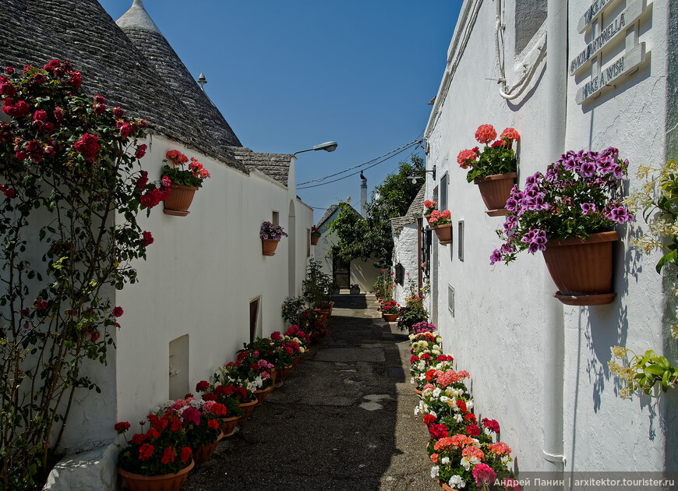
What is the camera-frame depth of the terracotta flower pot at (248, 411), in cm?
641.0
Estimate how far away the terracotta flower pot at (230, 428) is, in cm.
580.1
